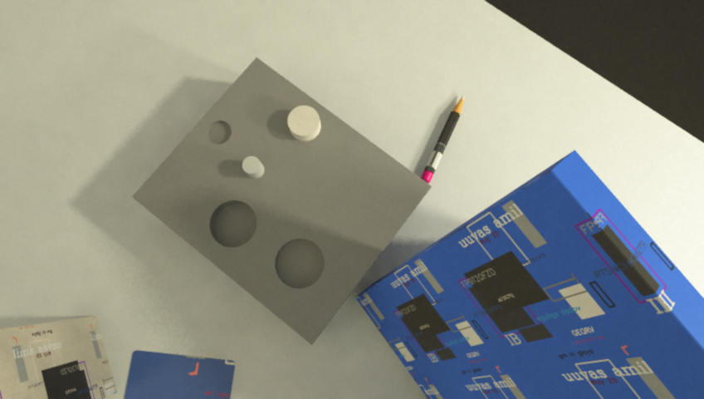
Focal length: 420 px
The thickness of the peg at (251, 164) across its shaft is 1.3 cm.
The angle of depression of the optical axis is 79 degrees.
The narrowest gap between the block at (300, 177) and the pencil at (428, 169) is 1.4 cm.
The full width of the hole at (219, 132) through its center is 1.9 cm.
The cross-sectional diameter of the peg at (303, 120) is 2.4 cm.
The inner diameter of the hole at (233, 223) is 3.6 cm.
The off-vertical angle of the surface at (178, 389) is 90 degrees.
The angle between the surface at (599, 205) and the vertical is 63 degrees.
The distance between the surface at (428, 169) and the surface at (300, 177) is 11.8 cm.
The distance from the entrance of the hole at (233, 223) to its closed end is 1.3 cm.
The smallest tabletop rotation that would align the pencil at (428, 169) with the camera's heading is 25 degrees.
